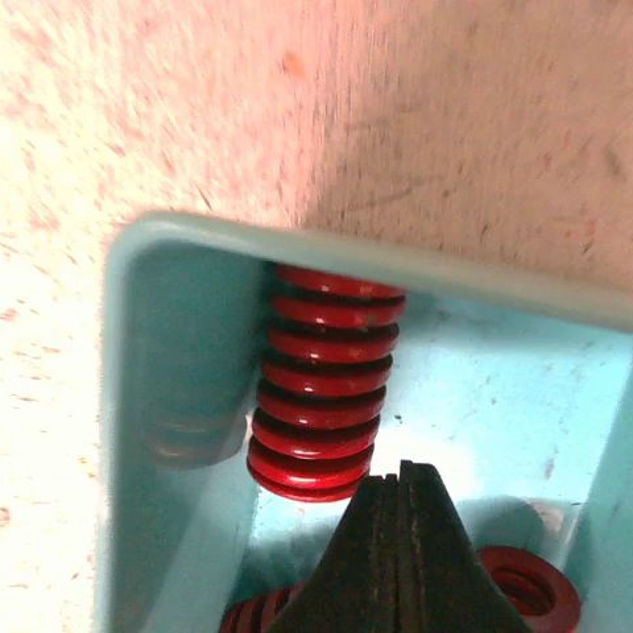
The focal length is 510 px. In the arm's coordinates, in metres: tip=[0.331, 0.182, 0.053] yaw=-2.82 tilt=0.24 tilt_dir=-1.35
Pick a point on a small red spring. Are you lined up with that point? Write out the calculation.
Small red spring: pixel (545, 599)
Where the gripper would land: (388, 402)
Error right in the picture ~ 0.041 m
Error up in the picture ~ -0.051 m
Picture right, in the arm's axes = (cos(yaw), sin(yaw)) = (cos(-2.82), sin(-2.82)) = (-0.949, -0.316)
Picture up, in the arm's axes = (-sin(yaw), cos(yaw)) = (0.316, -0.949)
Move = error right * picture right + error up * picture up = 0.041 * (-0.949, -0.316) + (-0.051) * (0.316, -0.949) = (-0.055, 0.035) m
Target = tip + move = (0.331, 0.182) + (-0.055, 0.035) = (0.276, 0.217) m
Length of the move = sqrt((-0.055)**2 + 0.035**2) = 0.065 m
Lined up (within 0.02 m)? 0.065 >= 0.02, so no
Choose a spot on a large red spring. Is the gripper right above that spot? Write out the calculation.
Large red spring: pixel (326, 368)
Where the gripper would land: (388, 402)
Error right in the picture ~ -0.012 m
Error up in the picture ~ 0.021 m
Picture right, in the arm's axes = (cos(yaw), sin(yaw)) = (cos(-2.82), sin(-2.82)) = (-0.949, -0.316)
Picture up, in the arm's axes = (-sin(yaw), cos(yaw)) = (0.316, -0.949)
Move = error right * picture right + error up * picture up = -0.012 * (-0.949, -0.316) + 0.021 * (0.316, -0.949) = (0.018, -0.016) m
Target = tip + move = (0.331, 0.182) + (0.018, -0.016) = (0.349, 0.166) m
Length of the move = sqrt(0.018**2 + (-0.016)**2) = 0.024 m
Lined up (within 0.02 m)? 0.024 >= 0.02, so no
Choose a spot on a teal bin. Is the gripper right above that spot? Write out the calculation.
Teal bin: pixel (616, 435)
Where the gripper would land: (388, 402)
Error right in the picture ~ 0.061 m
Error up in the picture ~ -0.009 m
Picture right, in the arm's axes = (cos(yaw), sin(yaw)) = (cos(-2.82), sin(-2.82)) = (-0.949, -0.316)
Picture up, in the arm's axes = (-sin(yaw), cos(yaw)) = (0.316, -0.949)
Move = error right * picture right + error up * picture up = 0.061 * (-0.949, -0.316) + (-0.009) * (0.316, -0.949) = (-0.061, -0.011) m
Target = tip + move = (0.331, 0.182) + (-0.061, -0.011) = (0.270, 0.171) m
Length of the move = sqrt((-0.061)**2 + (-0.011)**2) = 0.062 m
Lined up (within 0.02 m)? 0.062 >= 0.02, so no
